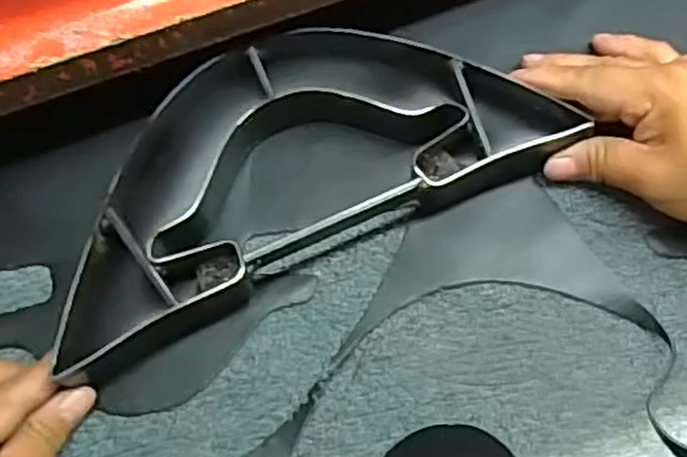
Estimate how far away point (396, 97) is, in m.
0.36
